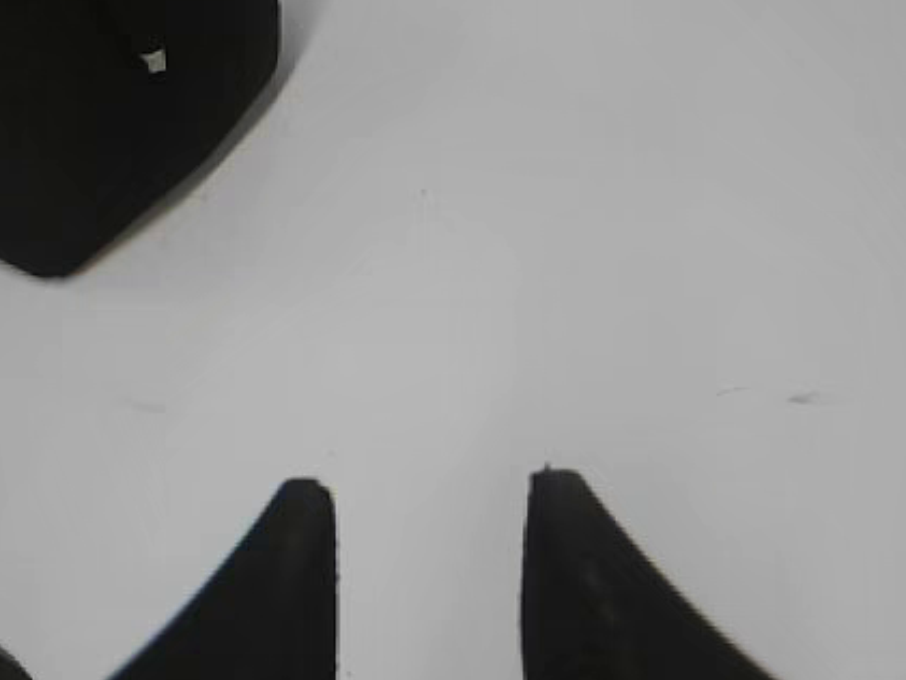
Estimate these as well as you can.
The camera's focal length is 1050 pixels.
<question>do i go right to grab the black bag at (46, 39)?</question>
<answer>No.</answer>
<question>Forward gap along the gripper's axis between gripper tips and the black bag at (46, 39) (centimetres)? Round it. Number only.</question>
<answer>26</answer>
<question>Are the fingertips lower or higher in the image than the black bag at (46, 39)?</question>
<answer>Lower.</answer>
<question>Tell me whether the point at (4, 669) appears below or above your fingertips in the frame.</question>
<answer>Below.</answer>
